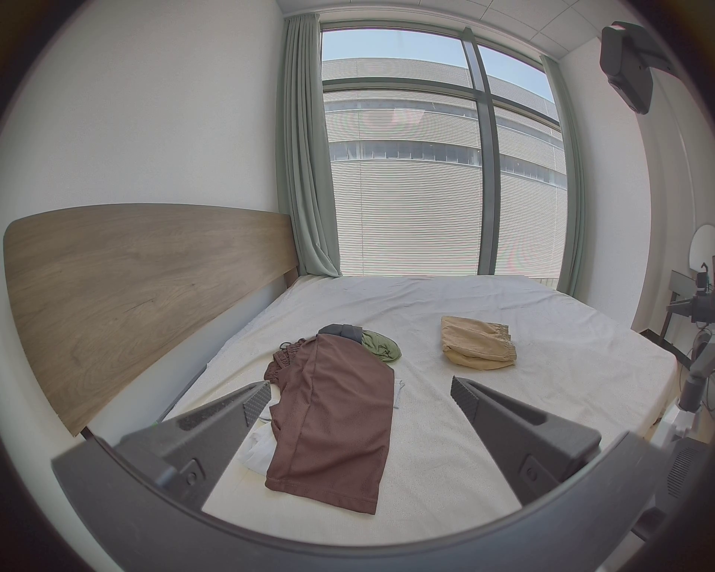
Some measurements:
How big is the depth gap between the spot at (x=340, y=292) and the spot at (x=432, y=311) (cm)? No need to be exact. Leave out the unit.
Answer: 25
Next: the spot at (x=214, y=436) or the spot at (x=201, y=164), which is closer to the camera?
Answer: spot at (x=214, y=436)
How far does the spot at (x=228, y=326) lie from the point of view of this shot (cm)? No need to be exact. Leave out the unit.
Answer: 67
The spot at (x=201, y=164) and the spot at (x=228, y=326): distance (cm)? No need to be exact. Leave out the unit.
Answer: 63
camera distance: the spot at (x=344, y=408) less than the spot at (x=446, y=269)?
Answer: yes
In three-dimensional space, how far apart are the spot at (x=432, y=311) and the spot at (x=344, y=408) (cm)? No need to be exact. Leave out the unit.
Answer: 64
